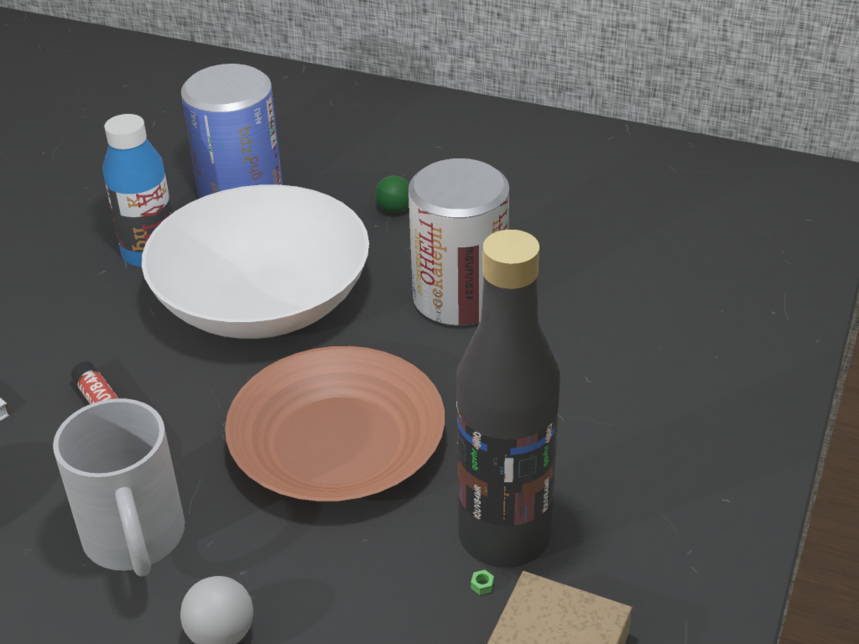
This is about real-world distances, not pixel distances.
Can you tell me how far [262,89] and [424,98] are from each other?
23.8 centimetres

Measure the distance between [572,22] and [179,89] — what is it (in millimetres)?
393

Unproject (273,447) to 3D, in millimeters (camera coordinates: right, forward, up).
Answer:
(-107, 898, -87)

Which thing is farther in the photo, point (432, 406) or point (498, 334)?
point (432, 406)

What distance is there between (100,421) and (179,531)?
0.087 meters

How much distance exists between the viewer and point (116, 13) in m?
1.372

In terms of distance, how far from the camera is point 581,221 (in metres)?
1.099

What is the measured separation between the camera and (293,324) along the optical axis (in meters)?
0.948

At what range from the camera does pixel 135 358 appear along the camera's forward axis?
980 millimetres

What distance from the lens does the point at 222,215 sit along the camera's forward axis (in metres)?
1.059

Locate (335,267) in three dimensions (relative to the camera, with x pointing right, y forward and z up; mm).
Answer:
(-74, 1033, 43)

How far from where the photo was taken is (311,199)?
1055 mm

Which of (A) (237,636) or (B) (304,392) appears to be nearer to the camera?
(A) (237,636)

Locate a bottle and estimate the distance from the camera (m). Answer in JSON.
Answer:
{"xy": [134, 184], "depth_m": 1.014}

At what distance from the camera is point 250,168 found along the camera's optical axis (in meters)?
1.086

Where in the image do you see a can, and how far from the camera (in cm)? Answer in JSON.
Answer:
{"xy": [231, 128], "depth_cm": 105.6}

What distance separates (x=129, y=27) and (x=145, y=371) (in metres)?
0.547

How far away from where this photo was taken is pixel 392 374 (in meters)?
0.934

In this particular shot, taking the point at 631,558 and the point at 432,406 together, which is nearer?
the point at 631,558
